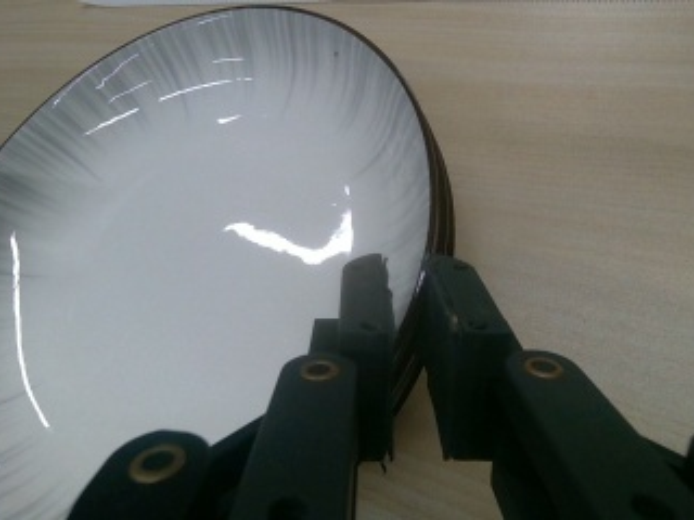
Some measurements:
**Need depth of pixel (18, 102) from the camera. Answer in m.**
~0.306 metres

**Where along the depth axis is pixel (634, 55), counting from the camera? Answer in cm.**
~16.6 centimetres

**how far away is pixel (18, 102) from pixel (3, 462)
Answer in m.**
~0.248 metres

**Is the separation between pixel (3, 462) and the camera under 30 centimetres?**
yes

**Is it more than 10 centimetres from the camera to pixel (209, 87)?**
yes

